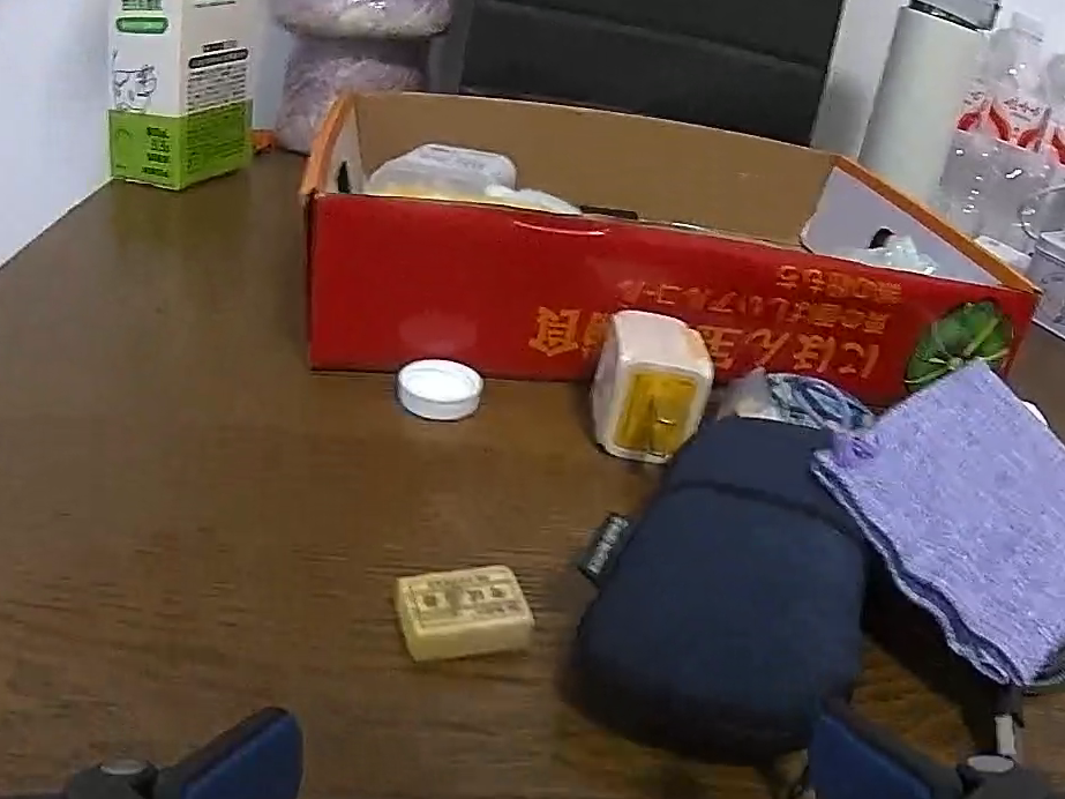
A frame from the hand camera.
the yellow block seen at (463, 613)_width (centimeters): 2.4
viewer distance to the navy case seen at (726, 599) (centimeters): 20.2
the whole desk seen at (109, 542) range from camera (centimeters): 22.8
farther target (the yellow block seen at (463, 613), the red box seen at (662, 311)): red box
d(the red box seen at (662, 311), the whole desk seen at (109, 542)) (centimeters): 21.5
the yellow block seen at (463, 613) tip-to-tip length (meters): 0.034
